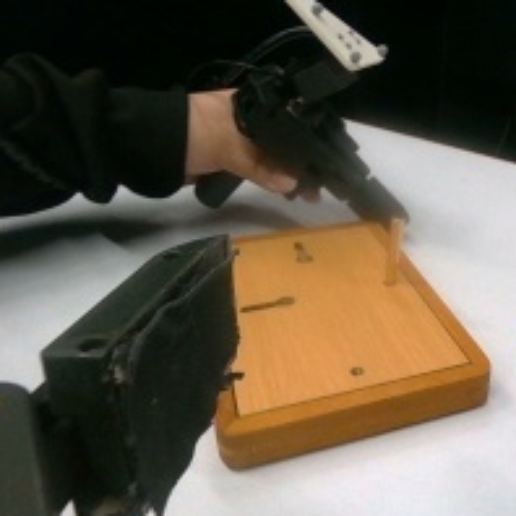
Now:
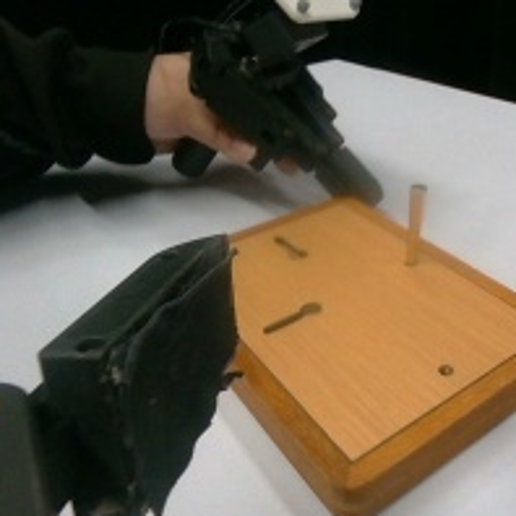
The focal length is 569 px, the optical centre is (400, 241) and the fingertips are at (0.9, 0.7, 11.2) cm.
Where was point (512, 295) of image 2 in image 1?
[454, 324]
